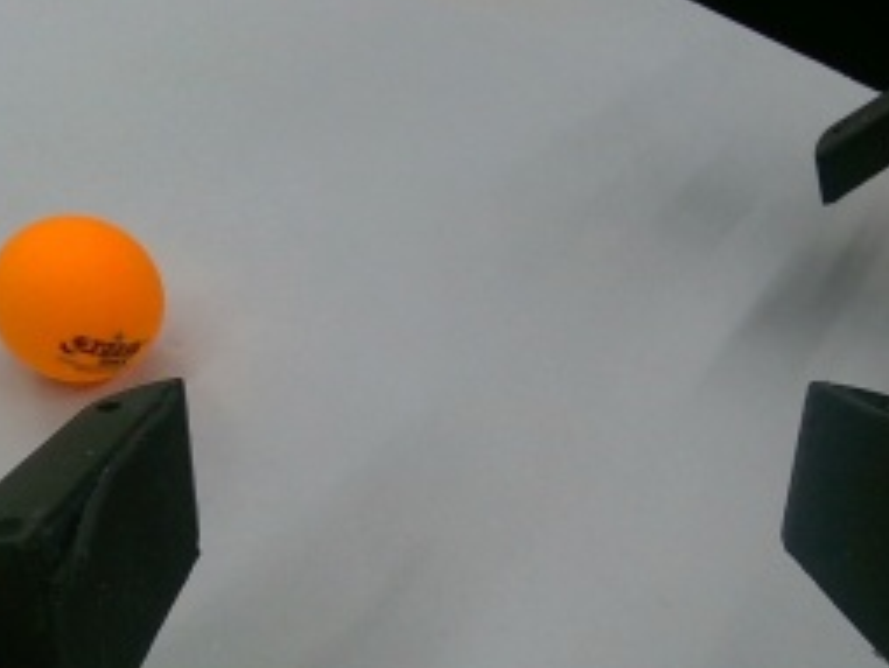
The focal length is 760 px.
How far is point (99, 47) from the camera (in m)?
0.289
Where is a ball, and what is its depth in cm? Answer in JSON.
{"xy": [75, 299], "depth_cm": 17.1}
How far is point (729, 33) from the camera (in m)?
0.422
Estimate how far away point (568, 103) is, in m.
0.339
